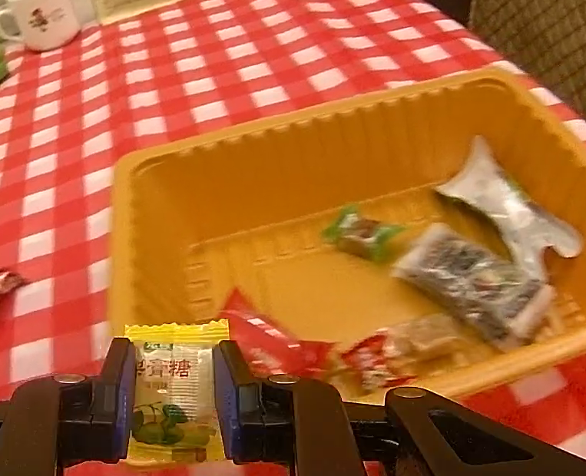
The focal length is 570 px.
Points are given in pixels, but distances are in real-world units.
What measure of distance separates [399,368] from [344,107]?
0.168 m

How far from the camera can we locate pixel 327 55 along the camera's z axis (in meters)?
0.548

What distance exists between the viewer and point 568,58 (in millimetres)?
889

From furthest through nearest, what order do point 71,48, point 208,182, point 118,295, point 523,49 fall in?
point 523,49 > point 71,48 > point 208,182 > point 118,295

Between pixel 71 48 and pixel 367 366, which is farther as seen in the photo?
pixel 71 48

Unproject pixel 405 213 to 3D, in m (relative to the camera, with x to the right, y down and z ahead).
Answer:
(0.075, -0.015, 0.378)

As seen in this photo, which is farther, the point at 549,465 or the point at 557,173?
the point at 557,173

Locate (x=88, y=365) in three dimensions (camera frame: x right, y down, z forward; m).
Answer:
(-0.118, 0.076, 0.318)

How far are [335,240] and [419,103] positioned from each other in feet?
0.348

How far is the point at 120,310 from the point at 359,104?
0.200m

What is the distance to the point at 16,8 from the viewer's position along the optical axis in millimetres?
639

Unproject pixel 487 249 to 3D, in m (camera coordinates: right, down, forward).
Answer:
(0.122, 0.008, 0.347)

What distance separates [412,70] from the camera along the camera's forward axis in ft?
1.682

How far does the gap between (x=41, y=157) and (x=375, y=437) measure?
484 mm

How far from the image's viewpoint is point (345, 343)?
314 millimetres

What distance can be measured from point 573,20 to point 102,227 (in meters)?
0.840

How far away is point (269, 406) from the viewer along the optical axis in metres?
0.101

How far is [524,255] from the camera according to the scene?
12.41 inches

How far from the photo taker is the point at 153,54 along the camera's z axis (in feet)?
2.009

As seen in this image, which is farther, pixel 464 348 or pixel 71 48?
pixel 71 48

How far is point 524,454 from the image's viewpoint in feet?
0.245

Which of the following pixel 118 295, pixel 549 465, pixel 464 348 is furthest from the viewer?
pixel 464 348

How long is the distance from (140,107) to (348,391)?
355 mm
